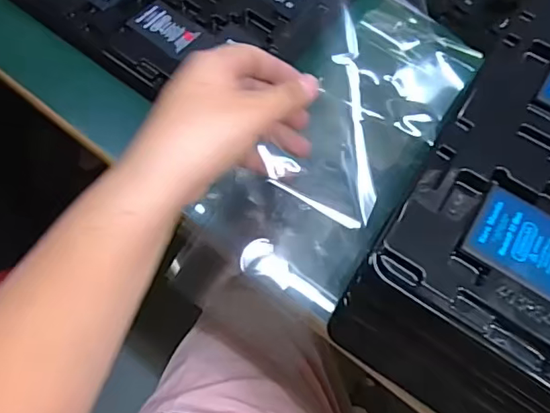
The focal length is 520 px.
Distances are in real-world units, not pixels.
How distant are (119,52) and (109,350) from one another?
23.9 cm

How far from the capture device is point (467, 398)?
0.35m

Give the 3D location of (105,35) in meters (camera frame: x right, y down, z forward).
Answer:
(-0.141, -0.142, 0.426)

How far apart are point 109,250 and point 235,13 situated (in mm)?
265

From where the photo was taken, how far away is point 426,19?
1.548 ft

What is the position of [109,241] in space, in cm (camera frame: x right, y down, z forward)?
(-8.0, 1.6, 25.8)

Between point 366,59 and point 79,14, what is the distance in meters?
0.25

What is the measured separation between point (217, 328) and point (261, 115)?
34.0 centimetres

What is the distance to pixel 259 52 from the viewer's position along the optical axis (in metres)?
0.33

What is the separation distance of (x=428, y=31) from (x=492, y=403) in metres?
0.31

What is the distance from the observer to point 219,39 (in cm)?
43.2

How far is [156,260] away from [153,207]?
44 mm

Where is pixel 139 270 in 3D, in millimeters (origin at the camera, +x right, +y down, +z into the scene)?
(-71, 32, 283)

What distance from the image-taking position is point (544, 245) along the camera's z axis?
0.23 m

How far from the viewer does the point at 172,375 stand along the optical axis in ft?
1.84

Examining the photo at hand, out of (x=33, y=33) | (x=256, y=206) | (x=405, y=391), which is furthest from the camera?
(x=33, y=33)

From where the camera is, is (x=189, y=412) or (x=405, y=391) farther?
(x=189, y=412)

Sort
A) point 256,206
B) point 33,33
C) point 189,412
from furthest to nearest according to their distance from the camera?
point 33,33 > point 189,412 > point 256,206

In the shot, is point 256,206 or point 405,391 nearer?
point 405,391

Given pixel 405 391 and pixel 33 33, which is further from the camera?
pixel 33 33

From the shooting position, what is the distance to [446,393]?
0.36 m

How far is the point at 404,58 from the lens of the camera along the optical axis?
1.466 ft

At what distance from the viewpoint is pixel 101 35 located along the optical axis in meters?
0.43
